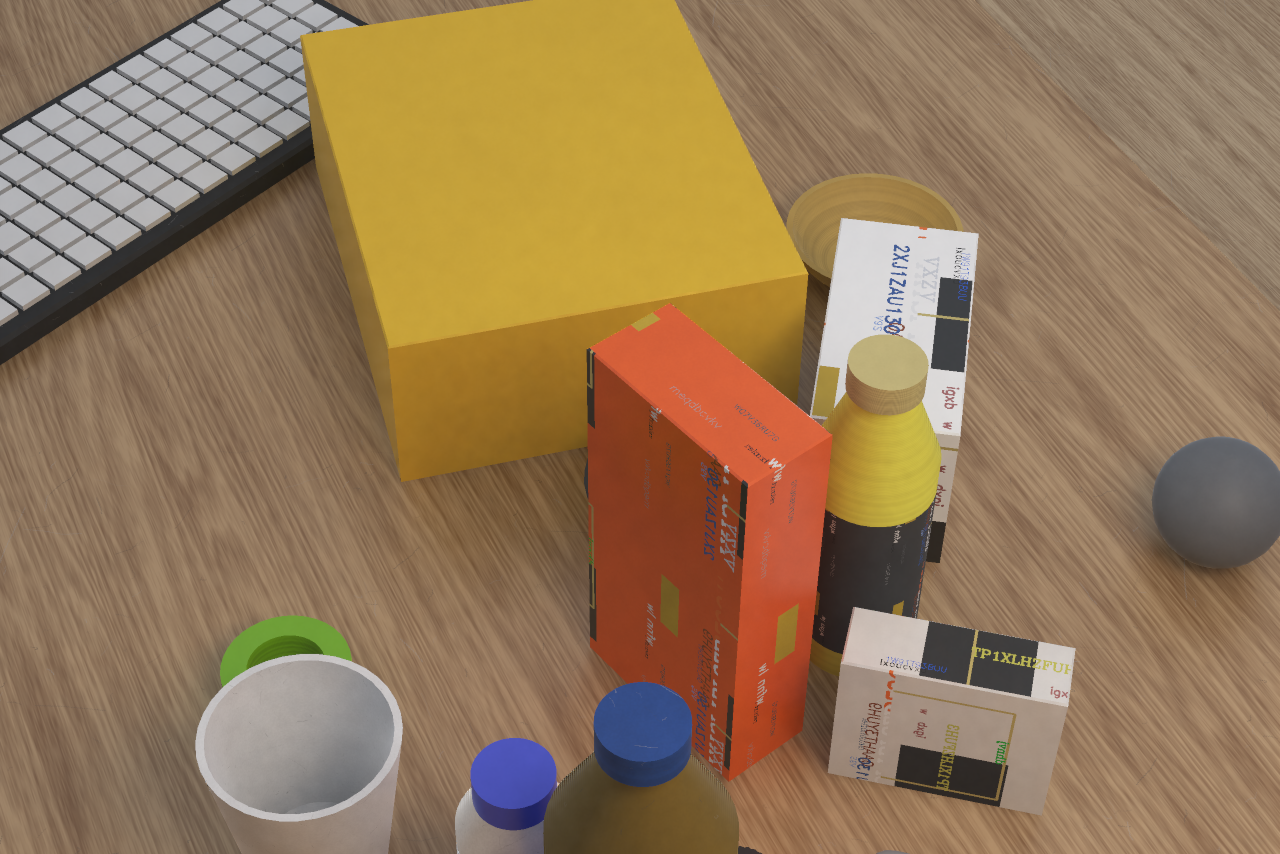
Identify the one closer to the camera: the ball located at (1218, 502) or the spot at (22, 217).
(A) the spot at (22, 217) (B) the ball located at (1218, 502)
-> B
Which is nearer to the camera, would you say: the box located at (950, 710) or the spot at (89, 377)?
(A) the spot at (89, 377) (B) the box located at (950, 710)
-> B
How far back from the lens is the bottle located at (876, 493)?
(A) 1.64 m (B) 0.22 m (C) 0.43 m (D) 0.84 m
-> D
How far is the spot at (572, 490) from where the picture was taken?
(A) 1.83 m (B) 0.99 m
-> B
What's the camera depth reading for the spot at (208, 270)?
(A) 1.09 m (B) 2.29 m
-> A
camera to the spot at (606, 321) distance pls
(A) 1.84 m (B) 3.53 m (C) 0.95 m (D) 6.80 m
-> C
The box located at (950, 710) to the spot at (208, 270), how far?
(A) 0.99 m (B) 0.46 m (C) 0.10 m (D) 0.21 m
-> B
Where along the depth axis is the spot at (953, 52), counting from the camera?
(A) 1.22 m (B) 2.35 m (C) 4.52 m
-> A
